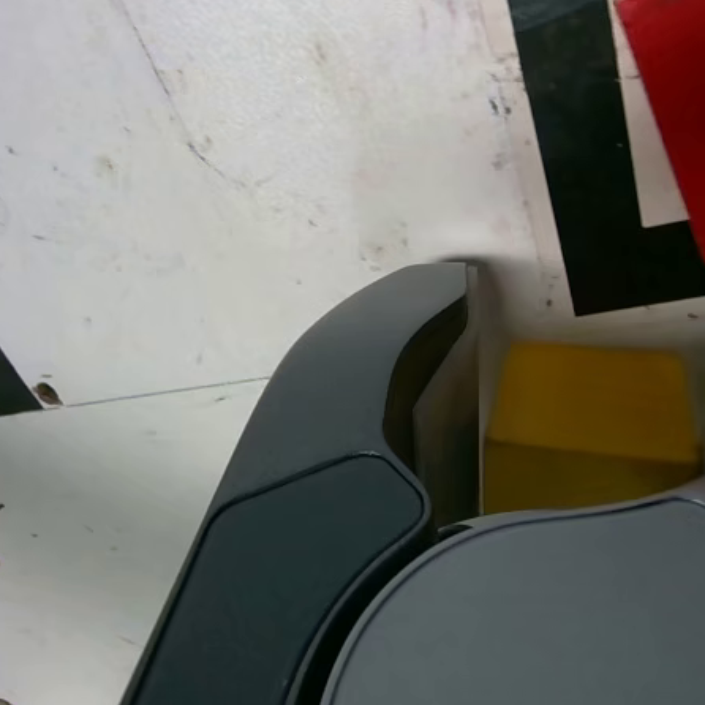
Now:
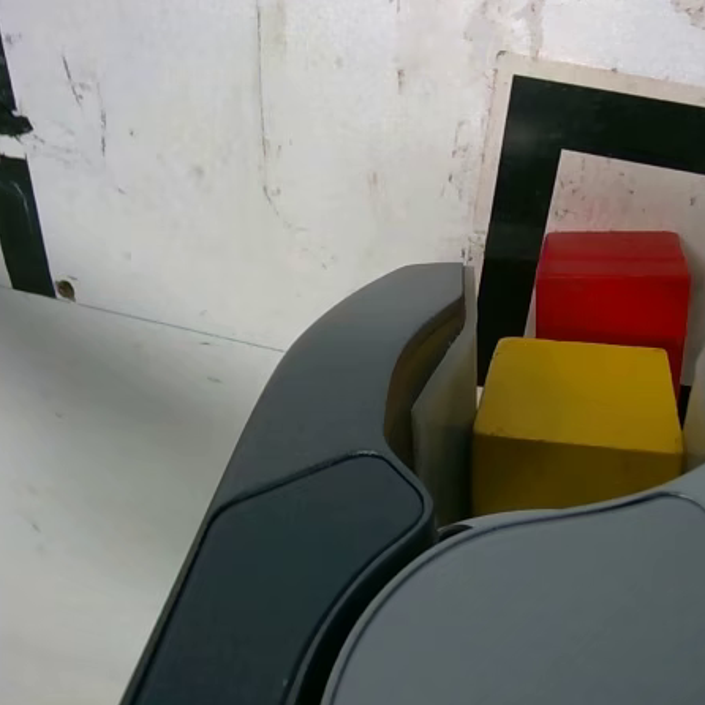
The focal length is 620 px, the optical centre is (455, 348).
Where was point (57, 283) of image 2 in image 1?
[36, 390]
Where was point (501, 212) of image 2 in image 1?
[530, 11]
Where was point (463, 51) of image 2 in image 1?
out of view
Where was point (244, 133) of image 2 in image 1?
[135, 80]
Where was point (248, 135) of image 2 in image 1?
[141, 79]
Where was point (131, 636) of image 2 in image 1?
out of view
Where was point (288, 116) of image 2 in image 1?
[175, 21]
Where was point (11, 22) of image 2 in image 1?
out of view
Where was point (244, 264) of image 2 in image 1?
[217, 271]
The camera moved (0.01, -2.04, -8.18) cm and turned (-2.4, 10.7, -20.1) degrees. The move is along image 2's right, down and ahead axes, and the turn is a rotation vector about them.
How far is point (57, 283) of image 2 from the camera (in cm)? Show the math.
Match in image 1: (36, 390)
Lens distortion: small
With the camera's turn undone = (36, 390) rotated by (2.4, -10.7, 20.1) degrees = (-141, 176)
Shift in x = -141 - 57 = -198 px
Pixels from centre = -141 - 455 = -596 px
Depth = (focal length * move right - pixels from centre * move ahead) / shift = (620 * 0.01 - (-596) * (-8.18)) / (-198) = (6.2 - 4875.28) / (-198) = -4869.08 / (-198) = 24.6 cm
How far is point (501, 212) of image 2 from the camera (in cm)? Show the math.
Match in image 1: (530, 11)
Lens distortion: small
With the camera's turn undone = (530, 11) rotated by (2.4, -10.7, 20.1) degrees = (532, 12)
Shift in y = 12 - 212 = -200 px
Pixels from centre = 12 - 348 = -336 px
Depth = (focal length * move down - pixels from centre * move ahead) / shift = (620 * (-2.04) - (-336) * (-8.18)) / (-200) = (-1264.8 - 2748.48) / (-200) = -4013.28 / (-200) = 20.1 cm
